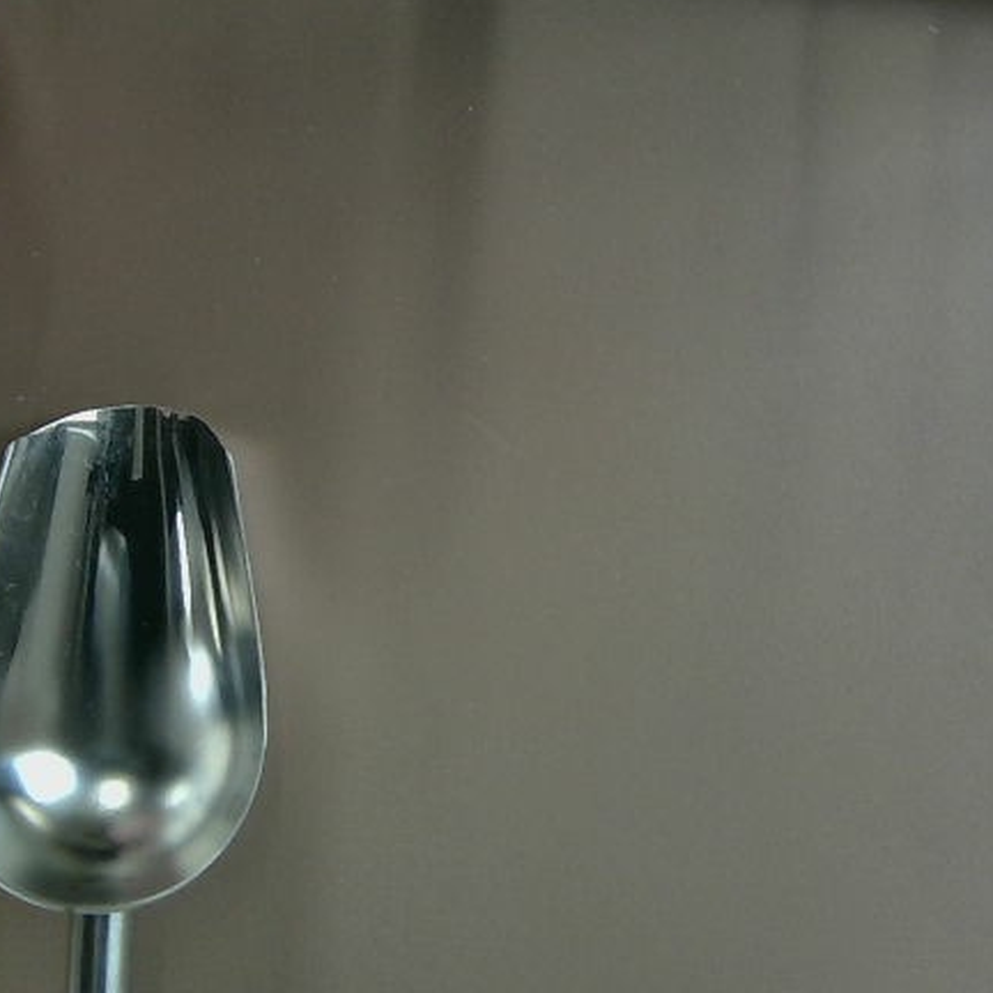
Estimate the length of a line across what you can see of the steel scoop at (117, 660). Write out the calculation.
Physical span ≈ 14.7 cm
Opposite edges: (61, 910), (174, 414)
Apparent span = √((174 − 61)² + (910 − 414)²) = 509 px
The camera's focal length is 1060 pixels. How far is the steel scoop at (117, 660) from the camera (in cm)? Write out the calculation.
Depth = focal length × physical span ÷ apparent span = 1060 × 14.7 ÷ 509 = 30.6 cm
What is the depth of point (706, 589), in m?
0.34
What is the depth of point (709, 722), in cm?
34.5
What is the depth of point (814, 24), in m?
0.33
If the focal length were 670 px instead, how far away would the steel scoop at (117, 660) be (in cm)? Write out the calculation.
Depth = focal length × physical span ÷ apparent span = 670 × 14.7 ÷ 509 = 19.3 cm
